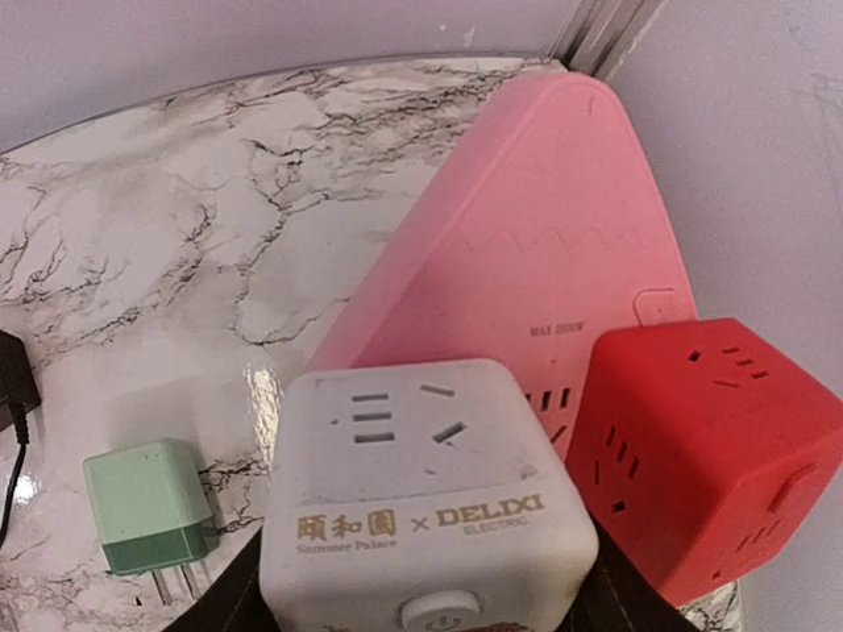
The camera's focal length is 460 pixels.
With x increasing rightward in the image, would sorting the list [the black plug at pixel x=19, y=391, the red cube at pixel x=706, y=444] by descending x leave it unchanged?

no

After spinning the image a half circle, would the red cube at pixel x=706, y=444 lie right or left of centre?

left

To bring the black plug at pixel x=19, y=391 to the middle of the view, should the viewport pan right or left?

left

